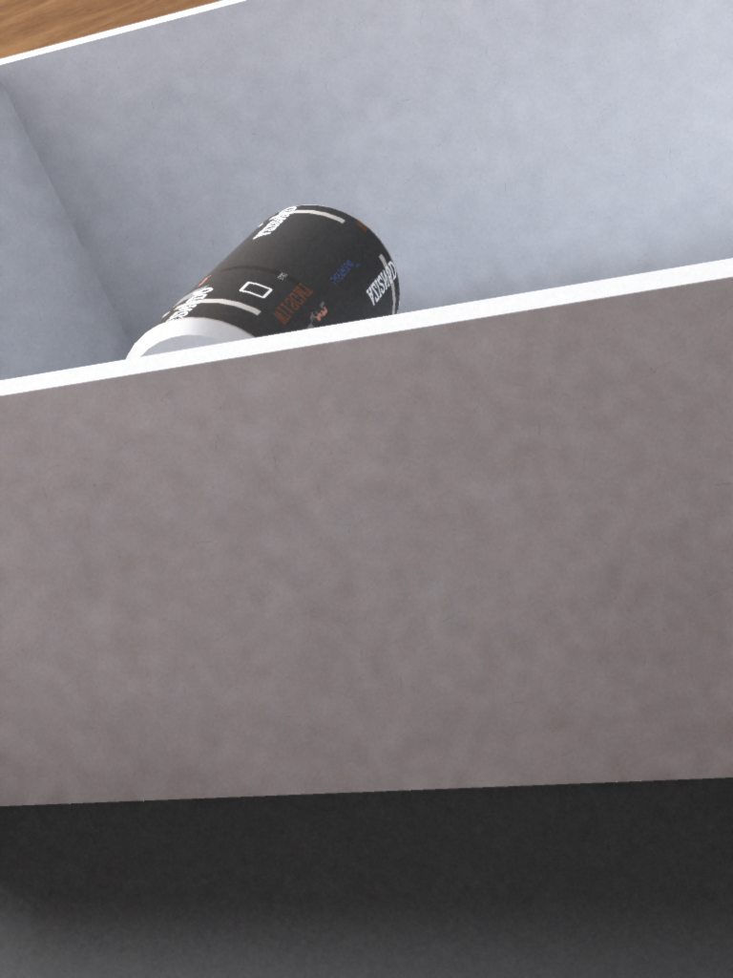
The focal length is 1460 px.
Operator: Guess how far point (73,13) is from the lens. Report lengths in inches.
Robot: 112.9 inches
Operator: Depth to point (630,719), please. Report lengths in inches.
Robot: 16.9 inches
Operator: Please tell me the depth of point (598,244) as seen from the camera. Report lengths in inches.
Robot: 26.0 inches
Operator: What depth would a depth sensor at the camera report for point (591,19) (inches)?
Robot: 23.5 inches
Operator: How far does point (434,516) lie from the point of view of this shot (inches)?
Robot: 15.5 inches
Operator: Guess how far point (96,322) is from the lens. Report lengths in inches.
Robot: 28.7 inches
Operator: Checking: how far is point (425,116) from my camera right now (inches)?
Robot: 25.2 inches
